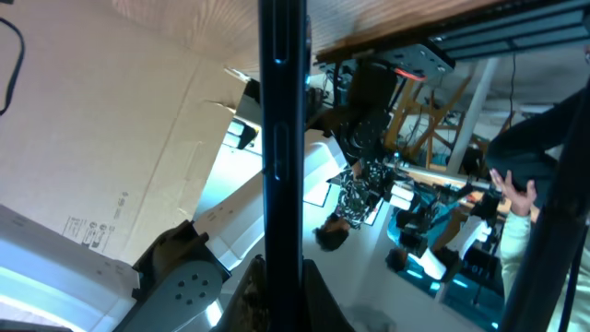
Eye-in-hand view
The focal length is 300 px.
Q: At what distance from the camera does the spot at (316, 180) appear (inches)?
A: 15.7 in
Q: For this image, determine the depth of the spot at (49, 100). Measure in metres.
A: 0.726 m
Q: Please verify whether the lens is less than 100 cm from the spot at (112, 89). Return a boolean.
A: true
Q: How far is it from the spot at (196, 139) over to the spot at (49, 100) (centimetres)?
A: 37.2 cm
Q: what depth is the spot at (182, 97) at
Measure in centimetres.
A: 87.4 cm
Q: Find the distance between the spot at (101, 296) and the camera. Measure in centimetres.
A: 28.0 cm
